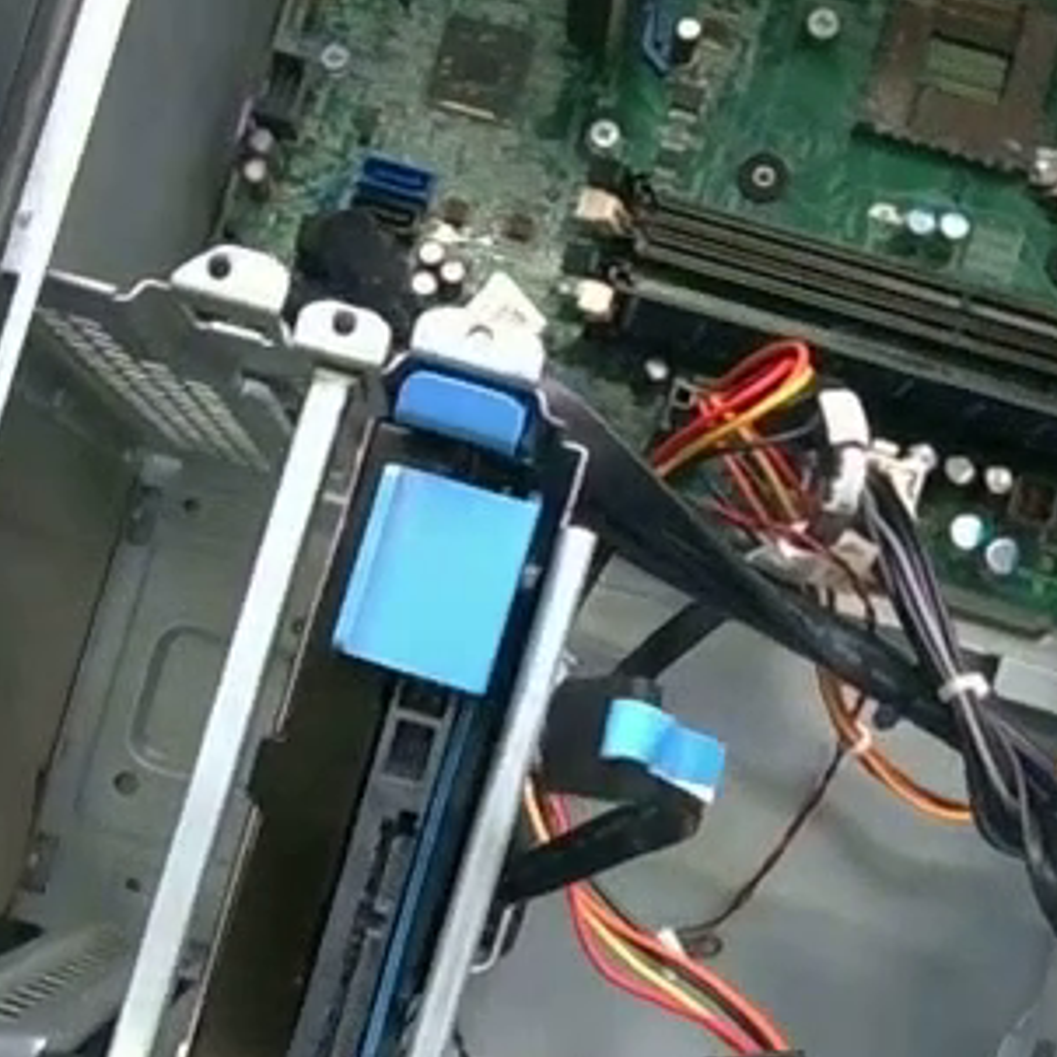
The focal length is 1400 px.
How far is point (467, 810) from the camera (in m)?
0.192
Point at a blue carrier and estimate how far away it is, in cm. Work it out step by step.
Position in the image: (439, 575)
Opposite edges: (254, 764), (468, 830)
Apparent span = √((468 − 254)² + (830 − 764)²) = 224 px
Physical span ≈ 3.1 cm
Distance from the camera = focal length × physical span ÷ apparent span = 1400 × 3.1 ÷ 224 = 19.4 cm
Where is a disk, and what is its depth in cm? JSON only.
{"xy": [390, 834], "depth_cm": 18.8}
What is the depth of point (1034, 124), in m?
0.322
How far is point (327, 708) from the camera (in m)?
0.188
